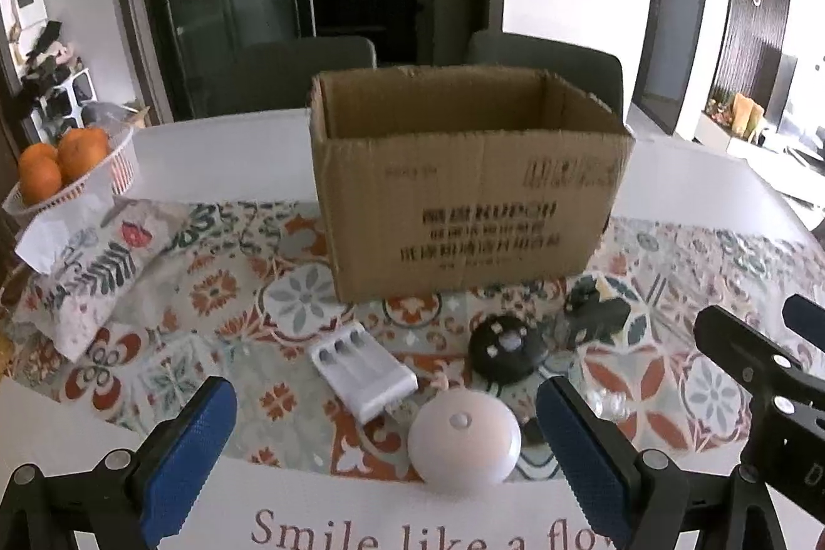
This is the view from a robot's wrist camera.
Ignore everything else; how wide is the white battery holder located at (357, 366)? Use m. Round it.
about 0.05 m
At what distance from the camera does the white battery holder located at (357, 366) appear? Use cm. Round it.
about 27 cm
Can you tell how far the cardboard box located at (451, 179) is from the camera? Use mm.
about 239 mm
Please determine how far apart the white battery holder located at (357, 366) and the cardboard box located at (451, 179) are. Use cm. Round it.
about 14 cm
